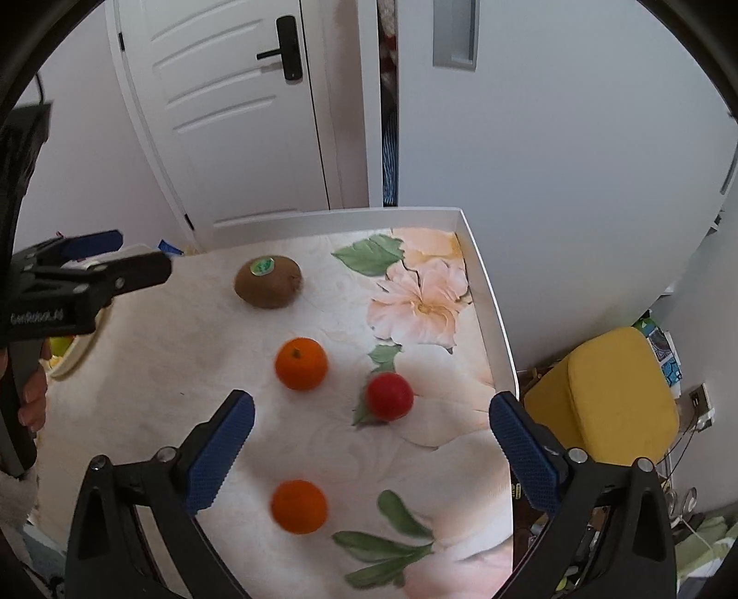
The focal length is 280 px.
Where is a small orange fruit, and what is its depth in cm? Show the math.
Position in the image: (300, 365)
Edge pixels: (274, 364), (327, 364)
Size in pixels = 327 − 274 = 53 px
Physical size ≈ 3.8 cm
Distance = focal length × physical size ÷ size in pixels = 280 × 3.8 ÷ 53 = 20.1 cm
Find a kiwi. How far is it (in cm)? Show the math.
Position in the image: (267, 281)
Edge pixels: (268, 255), (268, 308)
Size in pixels = 308 − 255 = 53 px
Physical size ≈ 4.6 cm
Distance = focal length × physical size ÷ size in pixels = 280 × 4.6 ÷ 53 = 24.3 cm
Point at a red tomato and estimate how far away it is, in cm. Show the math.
Position in the image: (390, 396)
Edge pixels: (378, 374), (399, 417)
Size in pixels = √((399 − 378)² + (417 − 374)²) = 48 px
Physical size ≈ 3.2 cm
Distance = focal length × physical size ÷ size in pixels = 280 × 3.2 ÷ 48 = 18.7 cm
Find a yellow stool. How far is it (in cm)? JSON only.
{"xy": [605, 400], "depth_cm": 46.0}
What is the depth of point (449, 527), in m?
0.14
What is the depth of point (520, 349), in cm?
72.6
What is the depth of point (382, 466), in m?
0.17
